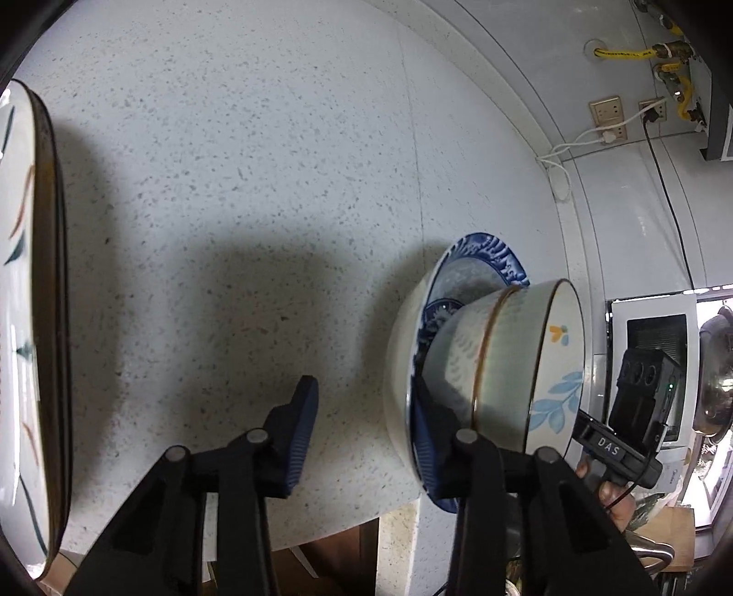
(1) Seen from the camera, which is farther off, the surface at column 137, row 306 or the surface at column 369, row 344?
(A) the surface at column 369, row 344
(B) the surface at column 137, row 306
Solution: (A)
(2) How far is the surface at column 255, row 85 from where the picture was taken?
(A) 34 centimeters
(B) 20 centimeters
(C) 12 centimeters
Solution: (C)
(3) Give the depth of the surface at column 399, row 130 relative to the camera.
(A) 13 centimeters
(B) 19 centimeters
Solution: (B)
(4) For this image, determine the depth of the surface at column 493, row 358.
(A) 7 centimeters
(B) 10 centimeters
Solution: (B)
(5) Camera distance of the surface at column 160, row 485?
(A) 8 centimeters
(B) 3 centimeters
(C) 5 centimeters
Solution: (C)
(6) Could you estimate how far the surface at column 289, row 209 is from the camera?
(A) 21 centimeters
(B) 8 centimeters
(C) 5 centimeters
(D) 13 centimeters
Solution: (D)
